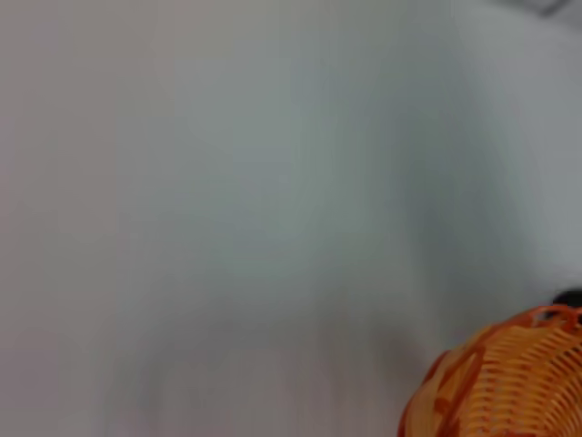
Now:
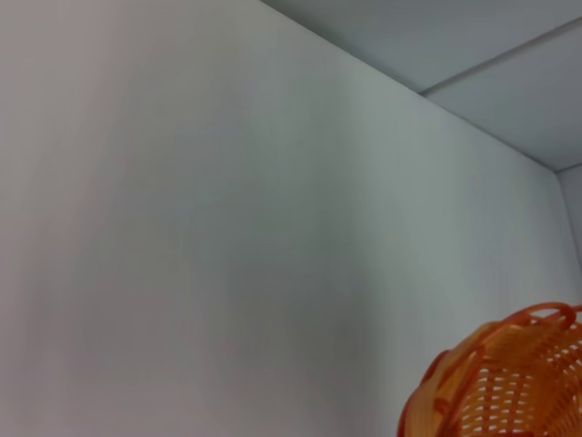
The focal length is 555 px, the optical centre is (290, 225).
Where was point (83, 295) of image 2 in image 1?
[199, 310]
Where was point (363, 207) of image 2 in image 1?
[477, 172]
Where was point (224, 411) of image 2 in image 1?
[351, 407]
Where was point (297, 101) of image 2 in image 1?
[389, 73]
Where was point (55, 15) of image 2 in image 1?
[135, 44]
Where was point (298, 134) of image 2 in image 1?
[394, 108]
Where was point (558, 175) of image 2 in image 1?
out of view
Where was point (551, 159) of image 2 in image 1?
out of view
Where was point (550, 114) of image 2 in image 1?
out of view
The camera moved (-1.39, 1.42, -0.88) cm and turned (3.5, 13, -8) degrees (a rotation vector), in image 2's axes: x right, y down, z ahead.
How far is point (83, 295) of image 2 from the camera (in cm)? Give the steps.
Same point in image 1: (199, 310)
Lens distortion: small
Without the rotation = (199, 310) rotated by (-3.5, -13, 8) degrees = (46, 328)
Disparity in x = 46 - 83 = -37 px
Pixels from centre = 46 - 290 = -244 px
Depth = (focal length · move right - pixels from centre · move ahead) / disparity = (555 · (-1.39) - (-244) · (-0.88)) / (-37) = (-771.45 - 214.72) / (-37) = -986.17 / (-37) = 26.7 cm
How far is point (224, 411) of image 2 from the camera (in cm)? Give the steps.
Same point in image 1: (351, 407)
Lens distortion: small
Without the rotation = (351, 407) rotated by (-3.5, -13, 8) degrees = (196, 445)
Disparity in y = 445 - 411 = 34 px
Pixels from centre = 445 - 225 = 220 px
Depth = (focal length · move down - pixels from centre · move ahead) / disparity = (555 · 1.42 - 220 · (-0.88)) / 34 = (788.1 - (-193.6)) / 34 = 981.7 / 34 = 28.9 cm
